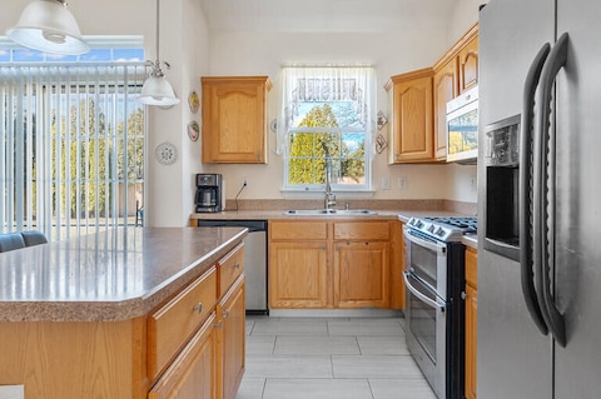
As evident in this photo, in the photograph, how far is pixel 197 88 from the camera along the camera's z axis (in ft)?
12.8

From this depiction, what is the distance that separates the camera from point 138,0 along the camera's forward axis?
3483 mm

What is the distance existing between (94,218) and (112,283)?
271 centimetres

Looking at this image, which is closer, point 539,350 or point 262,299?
point 539,350

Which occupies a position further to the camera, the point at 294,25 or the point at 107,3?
the point at 294,25

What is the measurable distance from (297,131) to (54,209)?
231 cm

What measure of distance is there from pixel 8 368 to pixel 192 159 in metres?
2.95

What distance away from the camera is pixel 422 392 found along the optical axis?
2.38 metres

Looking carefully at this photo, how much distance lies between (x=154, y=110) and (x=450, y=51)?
2311 millimetres

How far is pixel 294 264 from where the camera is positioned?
376 cm

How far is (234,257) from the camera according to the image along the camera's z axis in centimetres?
211

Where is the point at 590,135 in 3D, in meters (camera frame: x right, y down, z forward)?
(0.55, -0.12, 0.81)

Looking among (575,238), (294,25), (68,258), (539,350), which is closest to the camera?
(575,238)

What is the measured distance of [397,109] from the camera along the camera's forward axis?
3945 millimetres

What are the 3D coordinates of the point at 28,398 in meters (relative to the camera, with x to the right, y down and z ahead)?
(-0.56, 0.41, 0.91)

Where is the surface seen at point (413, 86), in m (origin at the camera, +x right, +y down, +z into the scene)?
(1.00, -1.00, 3.82)

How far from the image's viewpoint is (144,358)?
96cm

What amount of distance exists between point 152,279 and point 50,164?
2920 millimetres

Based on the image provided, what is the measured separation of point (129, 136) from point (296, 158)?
5.39ft

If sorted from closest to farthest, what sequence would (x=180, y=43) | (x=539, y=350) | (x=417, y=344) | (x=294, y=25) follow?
(x=539, y=350), (x=417, y=344), (x=180, y=43), (x=294, y=25)

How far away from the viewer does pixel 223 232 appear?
88.8 inches

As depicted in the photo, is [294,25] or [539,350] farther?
[294,25]

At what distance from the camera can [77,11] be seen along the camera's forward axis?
3.51 m
